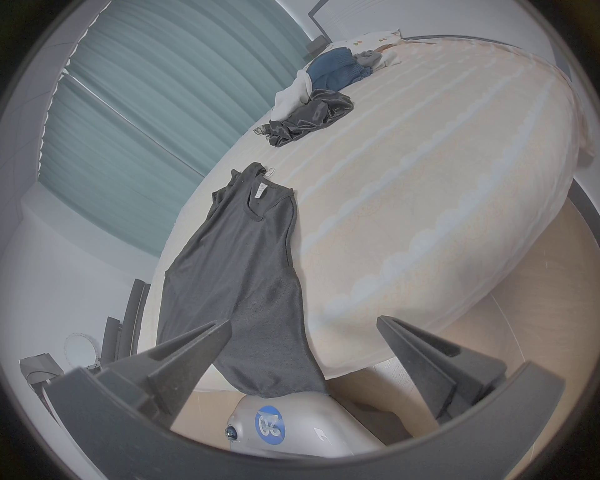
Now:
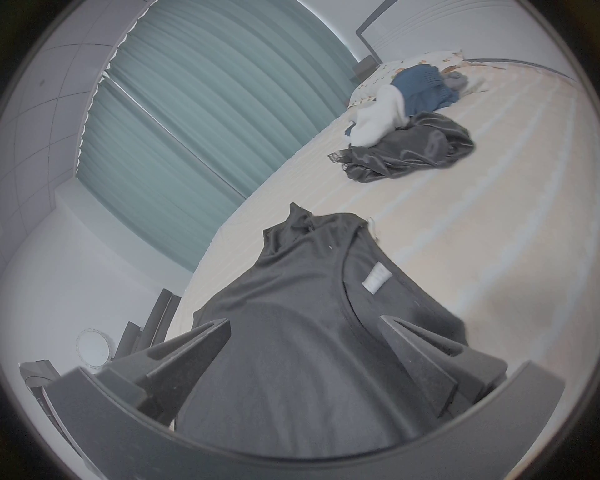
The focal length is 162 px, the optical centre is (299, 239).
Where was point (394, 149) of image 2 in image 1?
[295, 120]
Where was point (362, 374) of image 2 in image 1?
[251, 249]
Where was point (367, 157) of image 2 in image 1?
[278, 128]
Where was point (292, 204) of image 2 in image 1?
[233, 170]
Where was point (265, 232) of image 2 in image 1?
[213, 194]
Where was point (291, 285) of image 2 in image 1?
[225, 220]
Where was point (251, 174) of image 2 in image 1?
[207, 152]
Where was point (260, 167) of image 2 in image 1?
[215, 144]
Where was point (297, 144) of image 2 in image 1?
[250, 120]
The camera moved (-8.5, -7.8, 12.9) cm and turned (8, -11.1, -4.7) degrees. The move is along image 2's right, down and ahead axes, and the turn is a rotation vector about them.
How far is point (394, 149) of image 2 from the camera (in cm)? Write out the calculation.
Match in image 1: (295, 120)
Lens distortion: too large to triangulate
Estimated depth ~ 23.2 cm
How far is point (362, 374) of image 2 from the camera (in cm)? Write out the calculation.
Match in image 1: (251, 249)
Lens distortion: too large to triangulate
Estimated depth ~ 11.5 cm
